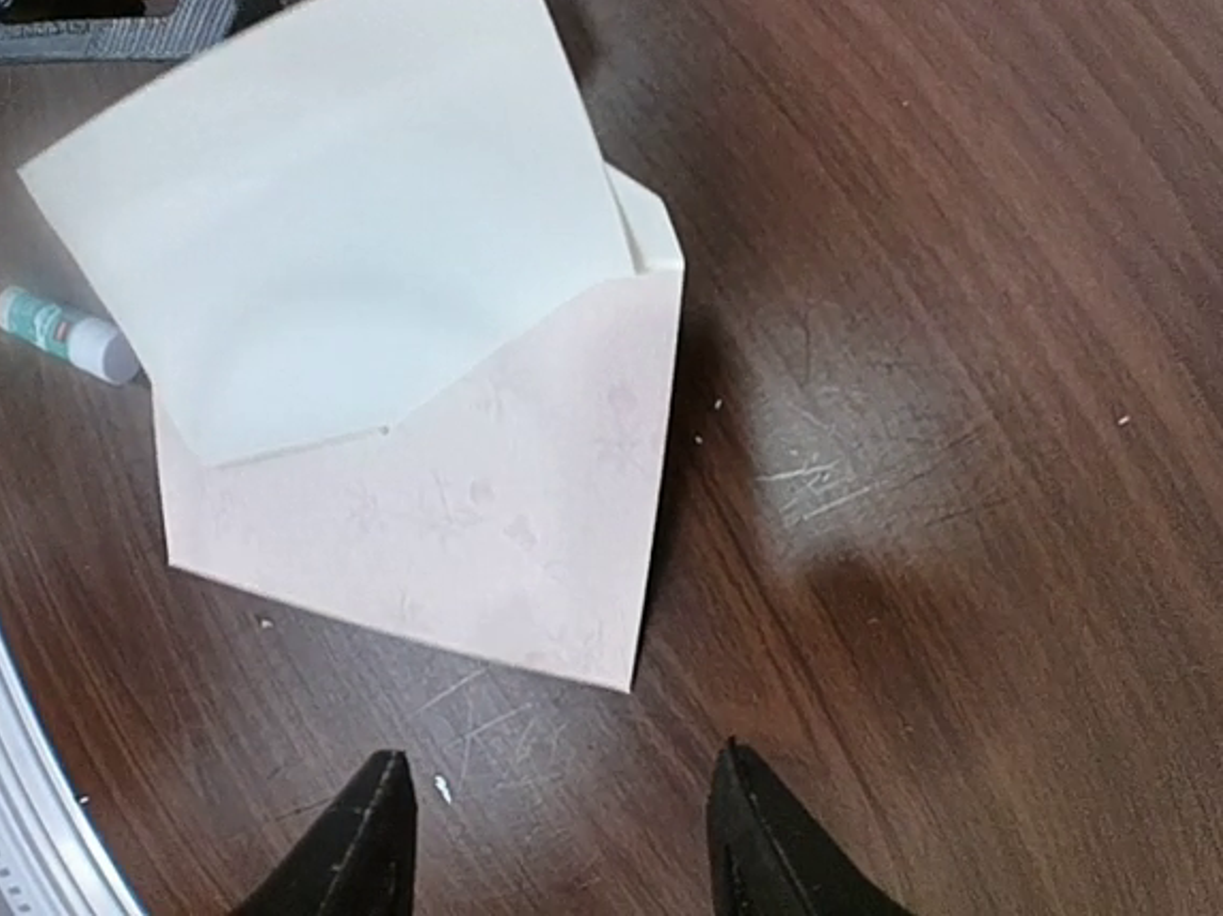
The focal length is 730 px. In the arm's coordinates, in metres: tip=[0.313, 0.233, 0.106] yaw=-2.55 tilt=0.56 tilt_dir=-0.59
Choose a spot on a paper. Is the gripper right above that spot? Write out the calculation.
Paper: pixel (485, 530)
Going straight down, the gripper lands at: (647, 639)
Offset right in the image ~ -0.041 m
Offset up in the image ~ 0.030 m
Image right, in the arm's axes = (cos(yaw), sin(yaw)) = (cos(-2.55), sin(-2.55)) = (-0.830, -0.558)
Image up, in the arm's axes = (-sin(yaw), cos(yaw)) = (0.558, -0.830)
Move = offset right * image right + offset up * image up = -0.041 * (-0.830, -0.558) + 0.030 * (0.558, -0.830) = (0.051, -0.002) m
New position = tip + move = (0.313, 0.233) + (0.051, -0.002) = (0.364, 0.231) m
Distance to move = sqrt(0.051**2 + (-0.002)**2) = 0.051 m
Lined up (within 0.02 m)? 0.051 >= 0.02, so no
